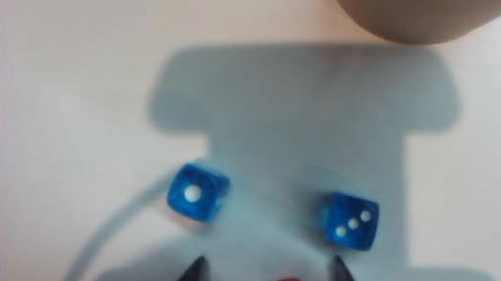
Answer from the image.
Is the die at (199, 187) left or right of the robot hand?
The die at (199, 187)? left.

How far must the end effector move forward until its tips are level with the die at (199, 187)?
1.6 centimetres ahead.

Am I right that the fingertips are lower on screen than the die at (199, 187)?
Yes.

